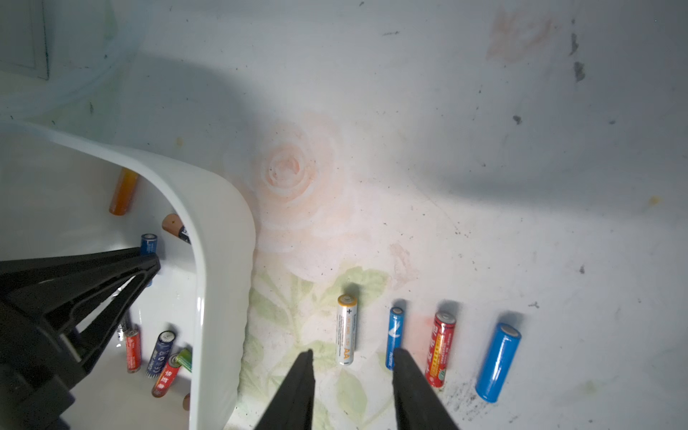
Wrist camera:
**How far ahead, along the approach direction, is the red battery at 445,321 from the gripper fingers? Measure in centimetres. Just the number.**
5

**How far sideways must you move the gripper to be aligned with the blue battery at 507,336? Measure in centimetres. Just the number. Positive means right.**
+10

**What's the distance between the gripper's fingertips and the white battery at 347,303? Measure in centimetres. Just the number.**
8

**Is the fingertip distance to the green battery at 185,354 shorter than 10 centimetres?**
No

